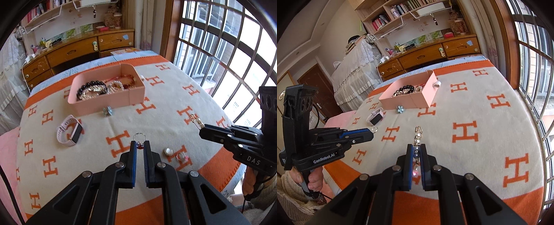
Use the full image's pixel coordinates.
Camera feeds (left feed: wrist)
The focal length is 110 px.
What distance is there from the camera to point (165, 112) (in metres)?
0.247

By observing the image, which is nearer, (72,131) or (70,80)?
(72,131)

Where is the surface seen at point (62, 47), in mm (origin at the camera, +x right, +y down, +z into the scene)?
(-638, -601, 585)

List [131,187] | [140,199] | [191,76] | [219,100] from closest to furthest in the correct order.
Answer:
[131,187]
[140,199]
[191,76]
[219,100]

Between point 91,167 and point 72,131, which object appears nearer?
point 91,167

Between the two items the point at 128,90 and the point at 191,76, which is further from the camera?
the point at 191,76

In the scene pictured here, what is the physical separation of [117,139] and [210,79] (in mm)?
2055

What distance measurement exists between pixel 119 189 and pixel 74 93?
251mm

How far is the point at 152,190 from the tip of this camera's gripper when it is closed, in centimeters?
9.4

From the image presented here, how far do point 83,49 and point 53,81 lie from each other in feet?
1.916

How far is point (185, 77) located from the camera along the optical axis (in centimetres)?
34.2

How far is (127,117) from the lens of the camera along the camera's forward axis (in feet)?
0.768

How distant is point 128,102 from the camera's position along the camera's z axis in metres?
0.247

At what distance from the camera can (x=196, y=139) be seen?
0.206 m

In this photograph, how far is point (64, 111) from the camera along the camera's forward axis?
0.240 m

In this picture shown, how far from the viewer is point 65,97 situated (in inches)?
10.74

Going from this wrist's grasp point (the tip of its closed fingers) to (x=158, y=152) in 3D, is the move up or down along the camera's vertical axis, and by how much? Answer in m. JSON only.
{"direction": "down", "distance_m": 0.030}

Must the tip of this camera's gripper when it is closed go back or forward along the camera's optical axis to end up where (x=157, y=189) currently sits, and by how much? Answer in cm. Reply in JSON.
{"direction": "forward", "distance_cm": 1.9}

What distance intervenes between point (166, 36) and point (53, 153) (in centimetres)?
96.0

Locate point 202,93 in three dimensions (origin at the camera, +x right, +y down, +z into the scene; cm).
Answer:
(20.9, -7.7, 29.7)

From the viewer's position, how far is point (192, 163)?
17.4 centimetres

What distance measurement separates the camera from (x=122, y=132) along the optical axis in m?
0.212

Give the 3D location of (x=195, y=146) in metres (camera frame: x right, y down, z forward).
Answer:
(0.120, 0.062, 0.195)

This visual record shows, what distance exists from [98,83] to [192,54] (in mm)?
1285

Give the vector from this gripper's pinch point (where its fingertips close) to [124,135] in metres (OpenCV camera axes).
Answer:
(-0.026, 0.001, 0.078)

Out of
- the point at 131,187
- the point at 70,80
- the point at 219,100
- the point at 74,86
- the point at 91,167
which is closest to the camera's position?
the point at 131,187

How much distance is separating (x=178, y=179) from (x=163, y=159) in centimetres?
12.8
